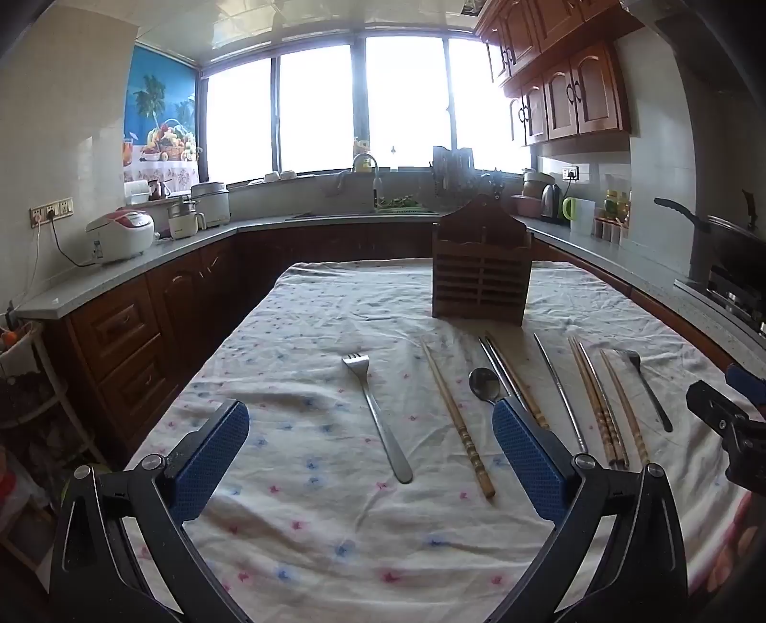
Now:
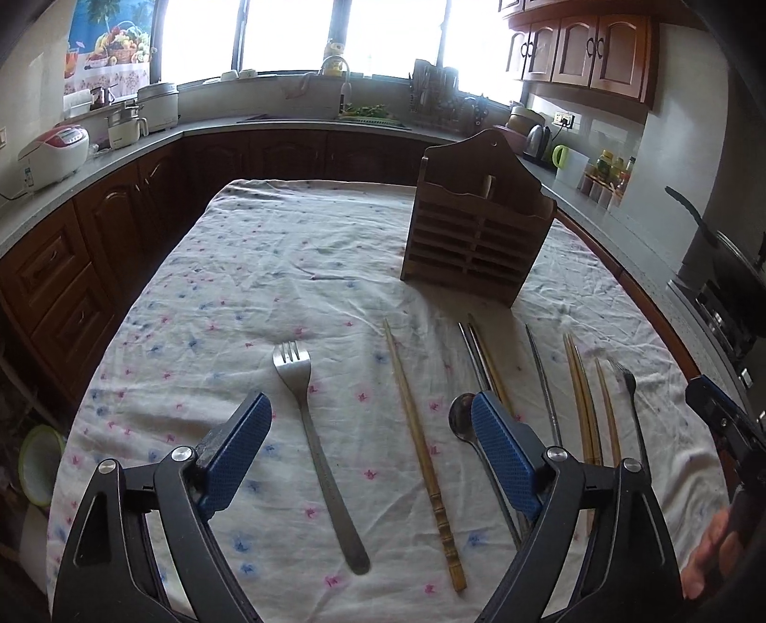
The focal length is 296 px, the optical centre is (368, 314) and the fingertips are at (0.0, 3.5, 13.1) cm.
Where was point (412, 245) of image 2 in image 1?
[437, 288]
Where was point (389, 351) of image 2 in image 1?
[424, 354]
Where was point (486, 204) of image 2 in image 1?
[483, 247]
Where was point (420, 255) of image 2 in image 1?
[444, 295]
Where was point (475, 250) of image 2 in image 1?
[482, 283]
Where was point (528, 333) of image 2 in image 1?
[536, 339]
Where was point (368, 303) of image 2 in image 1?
[408, 330]
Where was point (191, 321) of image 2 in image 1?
[277, 345]
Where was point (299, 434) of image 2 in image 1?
[361, 399]
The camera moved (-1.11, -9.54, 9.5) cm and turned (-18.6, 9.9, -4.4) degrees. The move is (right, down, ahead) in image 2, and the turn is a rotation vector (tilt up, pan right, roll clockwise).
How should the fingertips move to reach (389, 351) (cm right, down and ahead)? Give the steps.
Same point in image 1: (424, 354)
Lens distortion: small
With the camera's turn undone = (424, 354) rotated by (18.6, -9.9, 4.4) degrees = (373, 259)
Shift in y = 259 - 351 = -92 px
Pixels from centre = 259 - 314 = -55 px
Depth = (focal length * move down - pixels from centre * move ahead) / shift = (296 * (-9.54) - (-55) * 9.5) / (-92) = (-2823.84 - (-522.5)) / (-92) = -2301.34 / (-92) = 25.0 cm
Right of the camera = (x - centre x) * depth / focal length = (389 - 368) * 25.0 / 296 = 1.8 cm
Down from the camera = (y - centre y) * depth / focal length = (351 - 314) * 25.0 / 296 = 3.1 cm
Offset = (right, down, depth) - fingertips = (1.8, 3.1, 25.0) - (0.0, 3.5, 13.1) = (1.8, -0.4, 11.9) cm
Between the fingers? no
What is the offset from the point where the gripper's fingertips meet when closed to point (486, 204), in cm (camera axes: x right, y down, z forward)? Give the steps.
Same point in image 1: (483, 247)
Lens distortion: too large to triangulate
Depth by eye ≈ 25.9 cm
Right of the camera ≈ 11.6 cm
Down from the camera ≈ -10.7 cm
Offset = (right, down, depth) - fingertips = (11.6, -10.7, 25.9) - (0.0, 3.5, 13.1) = (11.6, -14.2, 12.8) cm
Between the fingers? no
